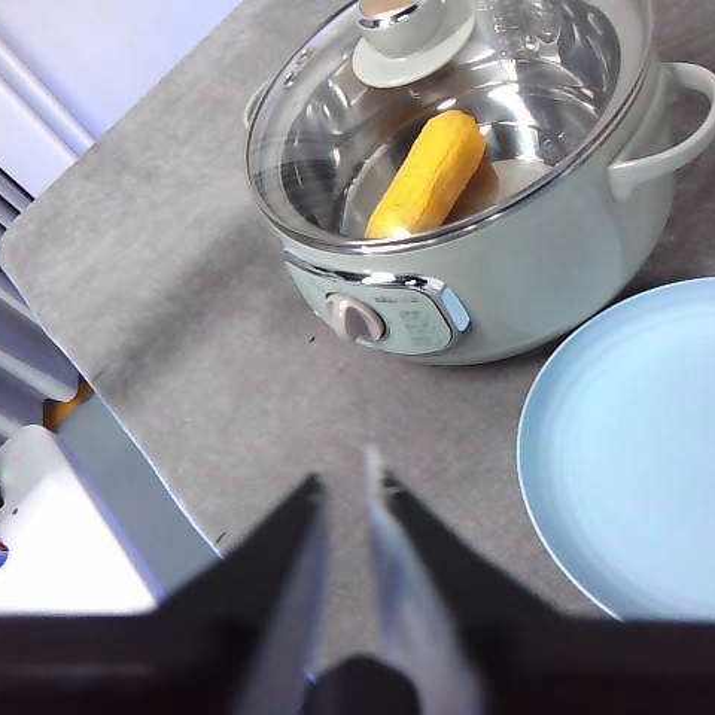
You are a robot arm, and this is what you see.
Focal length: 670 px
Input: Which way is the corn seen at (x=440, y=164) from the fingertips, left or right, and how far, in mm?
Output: right by 56 mm
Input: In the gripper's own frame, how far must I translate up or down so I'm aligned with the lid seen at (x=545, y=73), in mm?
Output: up by 84 mm
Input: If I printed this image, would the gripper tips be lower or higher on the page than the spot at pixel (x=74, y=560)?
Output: higher
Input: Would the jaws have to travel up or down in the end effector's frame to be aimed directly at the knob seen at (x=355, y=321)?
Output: down
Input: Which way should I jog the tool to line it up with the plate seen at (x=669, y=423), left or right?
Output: right
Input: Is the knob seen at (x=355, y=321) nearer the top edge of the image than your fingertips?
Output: yes
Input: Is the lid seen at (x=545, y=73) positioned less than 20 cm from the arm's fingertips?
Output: no
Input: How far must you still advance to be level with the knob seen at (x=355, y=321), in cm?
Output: 24.8 cm
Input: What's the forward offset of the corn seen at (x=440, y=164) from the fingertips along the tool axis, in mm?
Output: 320 mm
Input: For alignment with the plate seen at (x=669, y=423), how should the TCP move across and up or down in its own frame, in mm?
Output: right by 171 mm / down by 93 mm
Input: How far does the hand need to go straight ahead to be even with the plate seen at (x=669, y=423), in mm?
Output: 208 mm
